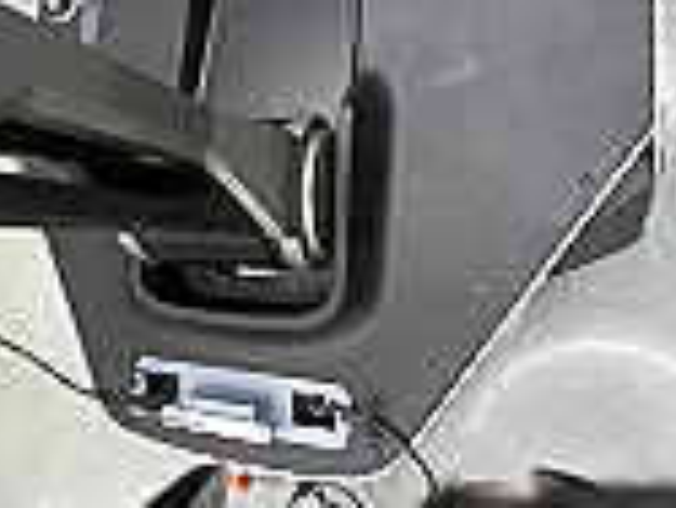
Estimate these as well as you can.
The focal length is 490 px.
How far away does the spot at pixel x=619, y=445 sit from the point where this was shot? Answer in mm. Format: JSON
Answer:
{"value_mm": 636}
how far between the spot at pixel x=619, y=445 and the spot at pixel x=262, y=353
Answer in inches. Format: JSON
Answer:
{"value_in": 19.4}
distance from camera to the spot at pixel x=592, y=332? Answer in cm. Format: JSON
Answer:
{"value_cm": 64.5}
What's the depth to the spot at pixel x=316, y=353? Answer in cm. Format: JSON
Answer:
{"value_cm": 41.3}
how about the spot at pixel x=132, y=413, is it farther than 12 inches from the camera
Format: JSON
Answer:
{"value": true}
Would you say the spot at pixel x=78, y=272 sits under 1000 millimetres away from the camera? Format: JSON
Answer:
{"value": true}
